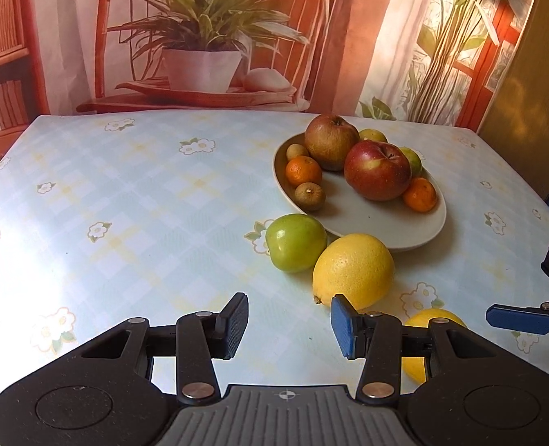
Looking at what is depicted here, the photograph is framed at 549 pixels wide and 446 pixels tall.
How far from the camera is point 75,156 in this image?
12.61 inches

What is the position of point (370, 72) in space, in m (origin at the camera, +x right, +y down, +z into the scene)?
(0.191, -0.308, 0.548)

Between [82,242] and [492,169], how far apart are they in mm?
616

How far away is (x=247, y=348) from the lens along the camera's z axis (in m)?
0.200

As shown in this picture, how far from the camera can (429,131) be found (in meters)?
0.503

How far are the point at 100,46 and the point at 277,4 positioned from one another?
0.315 meters

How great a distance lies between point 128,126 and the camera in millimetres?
378

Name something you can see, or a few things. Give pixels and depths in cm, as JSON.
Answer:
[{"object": "large yellow citrus", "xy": [353, 270], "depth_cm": 19.9}, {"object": "green apple", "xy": [296, 243], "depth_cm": 22.3}, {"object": "table", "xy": [131, 205], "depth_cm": 27.8}]

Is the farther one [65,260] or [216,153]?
[216,153]

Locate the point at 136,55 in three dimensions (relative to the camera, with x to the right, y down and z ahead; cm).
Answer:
(-24.6, -29.4, 44.3)

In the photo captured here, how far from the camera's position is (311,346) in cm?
20.6

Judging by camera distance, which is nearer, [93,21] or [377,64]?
[93,21]

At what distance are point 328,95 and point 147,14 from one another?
0.383 metres

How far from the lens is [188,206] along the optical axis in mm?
287

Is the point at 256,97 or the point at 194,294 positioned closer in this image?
the point at 194,294

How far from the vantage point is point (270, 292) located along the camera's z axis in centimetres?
23.4

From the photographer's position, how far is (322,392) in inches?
2.34

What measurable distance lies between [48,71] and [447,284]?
2.278 feet
